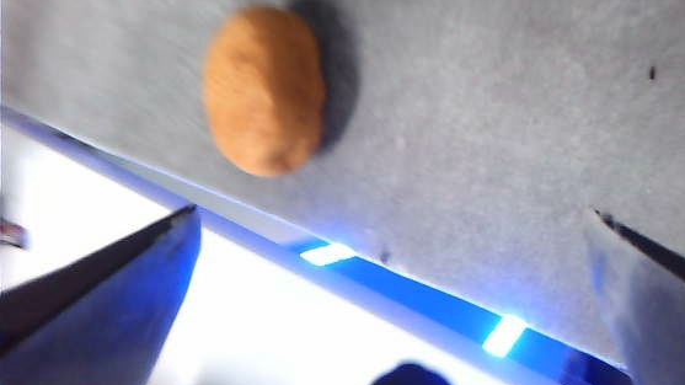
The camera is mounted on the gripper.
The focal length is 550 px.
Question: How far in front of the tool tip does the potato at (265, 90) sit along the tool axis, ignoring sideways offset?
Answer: That'd be 6.0 inches.

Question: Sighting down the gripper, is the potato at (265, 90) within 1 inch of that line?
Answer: no

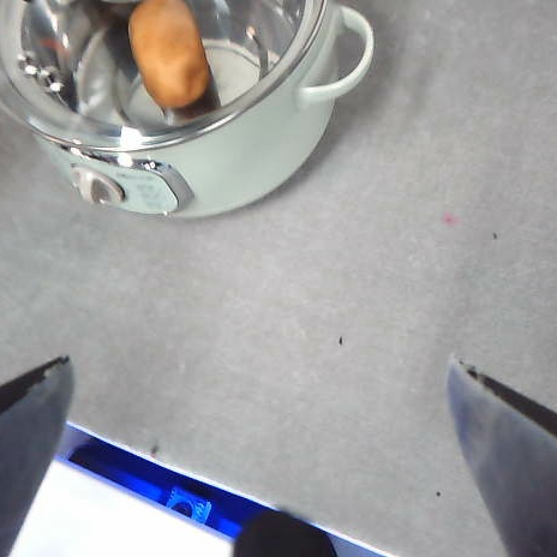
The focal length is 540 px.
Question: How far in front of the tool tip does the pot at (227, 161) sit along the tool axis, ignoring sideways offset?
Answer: That'd be 10.3 inches.

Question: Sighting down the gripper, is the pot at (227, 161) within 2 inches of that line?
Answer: yes

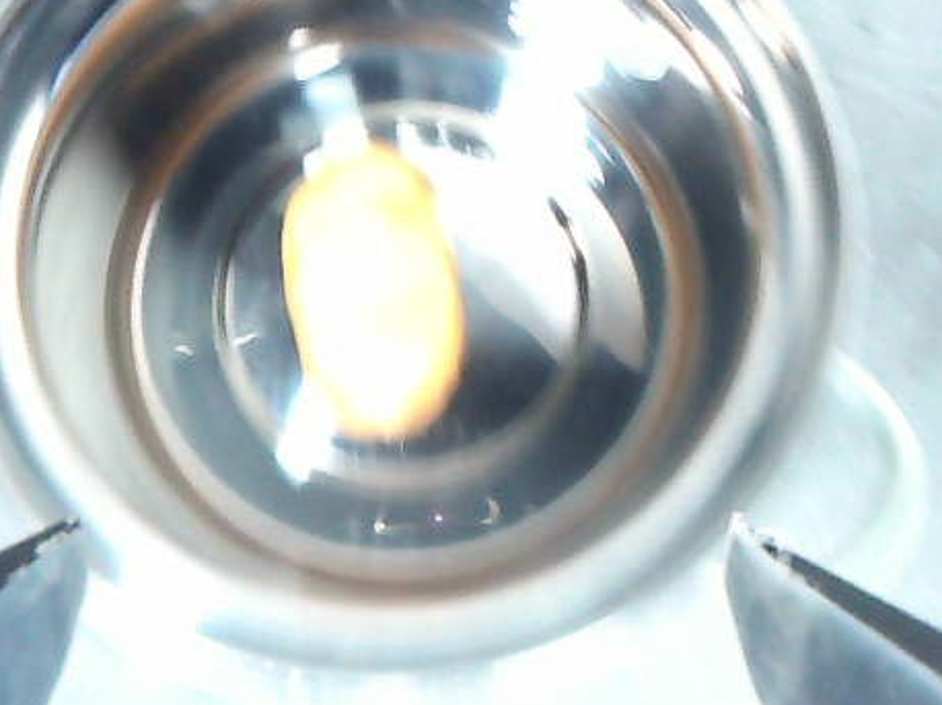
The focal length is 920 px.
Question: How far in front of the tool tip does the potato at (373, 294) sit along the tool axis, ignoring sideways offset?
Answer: That'd be 5.2 inches.

